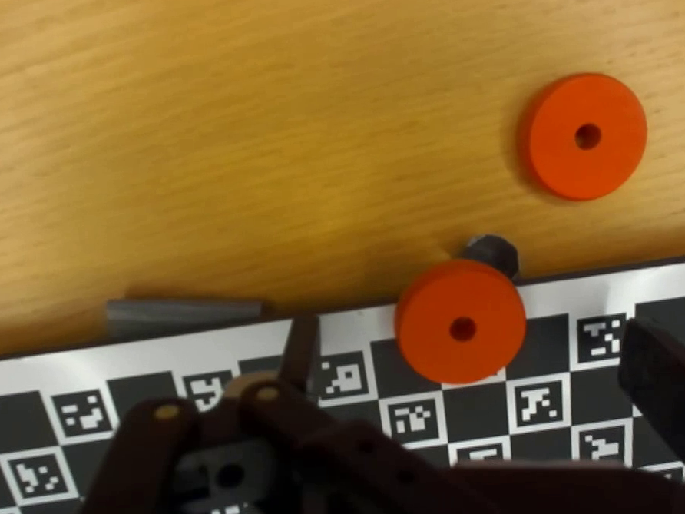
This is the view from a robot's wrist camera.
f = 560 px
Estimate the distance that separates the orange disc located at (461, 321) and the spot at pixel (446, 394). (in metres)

0.028

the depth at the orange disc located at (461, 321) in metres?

0.161

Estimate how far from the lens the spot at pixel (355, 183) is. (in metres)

0.178

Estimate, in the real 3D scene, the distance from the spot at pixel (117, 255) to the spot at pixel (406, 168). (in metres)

0.096

